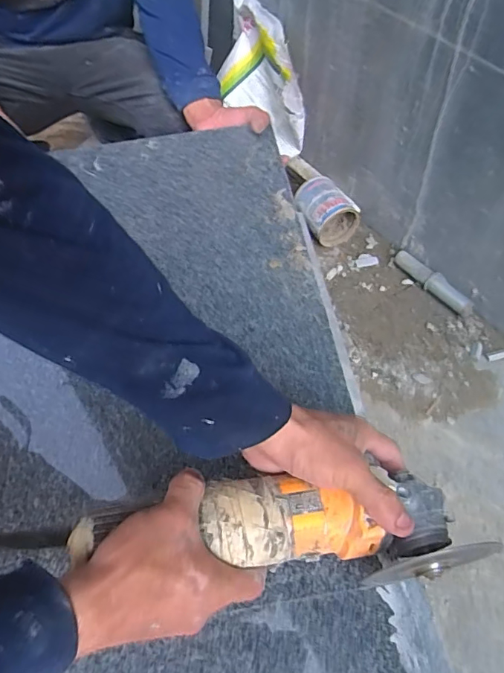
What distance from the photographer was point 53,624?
0.241 m

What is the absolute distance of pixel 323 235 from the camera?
3.496 feet

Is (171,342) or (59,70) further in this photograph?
(59,70)

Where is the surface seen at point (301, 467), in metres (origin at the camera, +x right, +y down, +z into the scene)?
(0.035, 0.092, 0.337)

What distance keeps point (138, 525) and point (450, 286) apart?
829 mm

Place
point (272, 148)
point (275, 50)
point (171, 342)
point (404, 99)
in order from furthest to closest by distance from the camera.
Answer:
point (275, 50) → point (404, 99) → point (272, 148) → point (171, 342)

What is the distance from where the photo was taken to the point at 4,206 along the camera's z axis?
0.232 meters

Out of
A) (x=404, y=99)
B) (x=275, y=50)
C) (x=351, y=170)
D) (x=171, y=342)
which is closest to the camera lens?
(x=171, y=342)

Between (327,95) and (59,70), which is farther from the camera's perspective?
(327,95)

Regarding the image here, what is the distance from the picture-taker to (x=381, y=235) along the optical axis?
1.067 m

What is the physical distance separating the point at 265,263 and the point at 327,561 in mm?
339

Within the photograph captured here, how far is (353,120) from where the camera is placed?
38.03 inches

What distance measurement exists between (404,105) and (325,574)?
769 mm

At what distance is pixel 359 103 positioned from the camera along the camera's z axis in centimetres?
92.7

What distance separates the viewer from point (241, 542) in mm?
324

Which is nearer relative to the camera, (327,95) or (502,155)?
(502,155)

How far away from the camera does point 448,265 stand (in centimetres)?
93.9

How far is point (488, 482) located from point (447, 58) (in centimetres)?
66.0

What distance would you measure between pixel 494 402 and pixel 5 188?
0.846 m

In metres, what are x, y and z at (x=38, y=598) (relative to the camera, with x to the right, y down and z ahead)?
(-0.111, 0.136, 0.249)

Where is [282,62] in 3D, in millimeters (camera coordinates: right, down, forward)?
(59, -526, 920)

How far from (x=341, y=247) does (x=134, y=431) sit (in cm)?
72.0

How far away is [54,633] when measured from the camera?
9.46 inches
